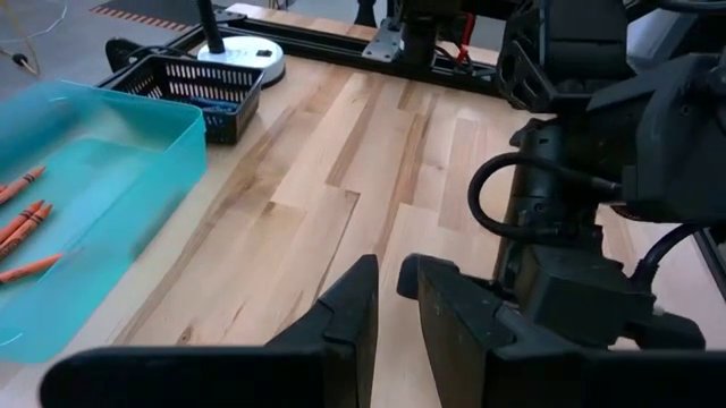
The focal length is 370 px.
lateral/vertical alignment correction for the orange crayon seen at <11, 275>
Tell me briefly.
29.5 cm to the left and 9.6 cm down.
In which direction and by how much should the end effector translate sideways to align with the teal tray seen at <115, 141>? Tell me briefly.
30.2 cm to the left, more or less.
Looking down the gripper's axis, how far ahead of the tips is the orange crayon seen at <11, 275>? Tell me briefly.
Still 15.9 cm.
Please estimate how far the teal tray seen at <115, 141> lies ahead of the gripper tips along its pointing axis. Tell me briefly.
Around 32.5 cm forward.
